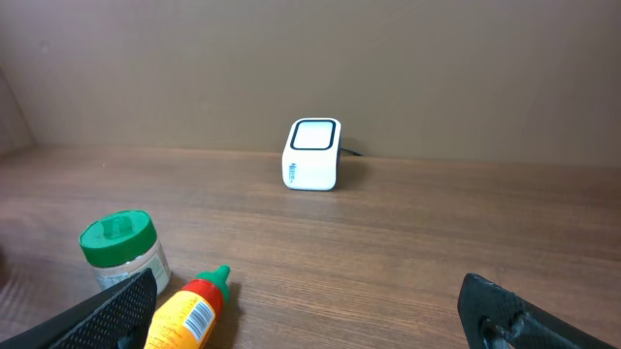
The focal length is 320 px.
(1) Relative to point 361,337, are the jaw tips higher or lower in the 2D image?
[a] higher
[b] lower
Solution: [a]
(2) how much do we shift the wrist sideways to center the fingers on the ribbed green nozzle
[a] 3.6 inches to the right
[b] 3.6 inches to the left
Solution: [b]
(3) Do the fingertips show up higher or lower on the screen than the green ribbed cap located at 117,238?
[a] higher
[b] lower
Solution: [b]
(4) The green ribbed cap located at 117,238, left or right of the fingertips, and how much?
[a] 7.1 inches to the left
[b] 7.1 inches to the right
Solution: [a]
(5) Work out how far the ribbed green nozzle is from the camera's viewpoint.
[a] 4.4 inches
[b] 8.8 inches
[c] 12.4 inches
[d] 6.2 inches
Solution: [c]
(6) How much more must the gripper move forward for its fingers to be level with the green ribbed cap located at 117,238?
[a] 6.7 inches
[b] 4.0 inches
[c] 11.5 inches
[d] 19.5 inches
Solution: [a]
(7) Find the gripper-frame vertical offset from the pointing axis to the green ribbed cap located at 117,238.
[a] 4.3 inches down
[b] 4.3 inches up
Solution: [a]
